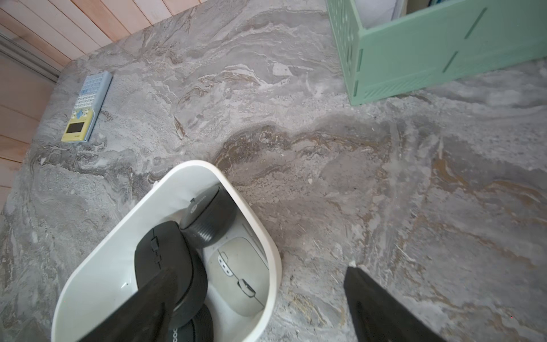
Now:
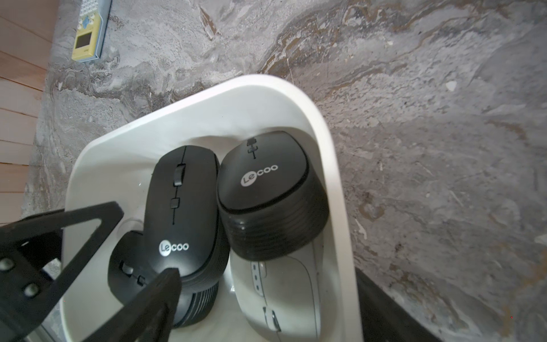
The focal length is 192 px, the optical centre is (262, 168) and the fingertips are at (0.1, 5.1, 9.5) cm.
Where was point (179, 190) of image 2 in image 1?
[158, 251]
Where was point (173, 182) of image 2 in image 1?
[152, 249]
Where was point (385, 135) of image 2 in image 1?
[282, 208]
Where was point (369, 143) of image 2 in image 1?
[274, 213]
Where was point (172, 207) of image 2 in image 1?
[156, 261]
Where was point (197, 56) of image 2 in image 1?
[171, 149]
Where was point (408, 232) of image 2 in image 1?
[296, 267]
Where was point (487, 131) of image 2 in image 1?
[326, 206]
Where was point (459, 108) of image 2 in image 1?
[314, 193]
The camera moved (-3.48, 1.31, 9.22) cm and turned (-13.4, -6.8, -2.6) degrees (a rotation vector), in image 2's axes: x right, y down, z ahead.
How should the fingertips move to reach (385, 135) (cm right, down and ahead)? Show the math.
In image 1: (282, 208)
Lens distortion: small
Corrected for the turn = (282, 208) rotated by (13.4, 6.8, 2.6) degrees = (304, 164)
Parallax in x = 304 - 385 = -81 px
Pixels from centre = 304 - 262 = 42 px
Depth = (focal length × move right - pixels from centre × move ahead) / parallax = (192 × (-3.48) - 42 × 9.22) / (-81) = (-668.16 - 387.24) / (-81) = -1055.4 / (-81) = 13.0 cm
Right of the camera ≈ 8.4 cm
Down from the camera ≈ -2.1 cm
From the fingertips = (right, down, depth) - fingertips = (8.4, -2.1, 13.0) - (0.1, 5.1, 9.5) = (8.3, -7.2, 3.5) cm
Between the fingers? no
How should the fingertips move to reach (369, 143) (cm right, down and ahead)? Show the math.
In image 1: (274, 213)
Lens distortion: small
Corrected for the turn = (274, 213) rotated by (13.4, 6.8, 2.6) degrees = (296, 169)
Parallax in x = 296 - 369 = -73 px
Pixels from centre = 296 - 262 = 34 px
Depth = (focal length × move right - pixels from centre × move ahead) / parallax = (192 × (-3.48) - 34 × 9.22) / (-73) = (-668.16 - 313.48) / (-73) = -981.64 / (-73) = 13.4 cm
Right of the camera = (x - centre x) × depth / focal length = (369 - 262) × 13.4 / 192 = 7.5 cm
Down from the camera = (y - centre y) × depth / focal length = (143 - 168) × 13.4 / 192 = -1.7 cm
From the fingertips = (right, down, depth) - fingertips = (7.5, -1.7, 13.4) - (0.1, 5.1, 9.5) = (7.4, -6.8, 3.9) cm
Between the fingers? no
